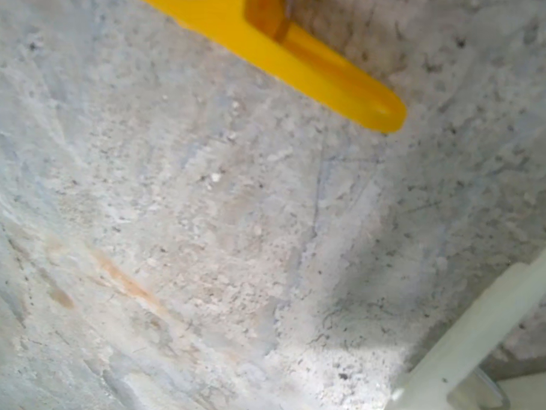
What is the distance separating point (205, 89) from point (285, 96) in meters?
0.020

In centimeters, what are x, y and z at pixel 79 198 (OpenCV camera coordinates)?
(-5.5, -0.1, 14.5)

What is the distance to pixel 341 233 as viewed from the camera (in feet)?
0.310

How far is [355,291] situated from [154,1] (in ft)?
0.225

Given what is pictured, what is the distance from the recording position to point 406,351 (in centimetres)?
9.8

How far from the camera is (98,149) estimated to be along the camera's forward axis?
0.129 meters

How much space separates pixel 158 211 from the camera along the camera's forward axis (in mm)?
127

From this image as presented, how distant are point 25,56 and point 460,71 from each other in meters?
0.112

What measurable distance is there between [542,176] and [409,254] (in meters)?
0.033

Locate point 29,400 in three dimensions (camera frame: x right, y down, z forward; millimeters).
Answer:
(-122, 97, 255)

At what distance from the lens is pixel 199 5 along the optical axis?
7.6 centimetres

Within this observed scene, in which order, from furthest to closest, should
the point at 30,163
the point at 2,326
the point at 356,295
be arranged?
the point at 2,326
the point at 30,163
the point at 356,295

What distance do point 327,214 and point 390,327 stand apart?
32 millimetres

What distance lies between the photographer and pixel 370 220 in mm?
88

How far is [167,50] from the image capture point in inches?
3.97

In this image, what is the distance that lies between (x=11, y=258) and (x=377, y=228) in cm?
15.4

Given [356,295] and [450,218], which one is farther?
[356,295]

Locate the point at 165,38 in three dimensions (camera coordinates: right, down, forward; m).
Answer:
(-0.021, -0.033, 0.100)

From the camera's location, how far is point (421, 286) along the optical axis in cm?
8.7

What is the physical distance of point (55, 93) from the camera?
128 millimetres

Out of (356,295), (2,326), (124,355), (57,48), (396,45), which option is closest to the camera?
(396,45)

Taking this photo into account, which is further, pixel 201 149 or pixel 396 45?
pixel 201 149

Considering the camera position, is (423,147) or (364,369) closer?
(423,147)
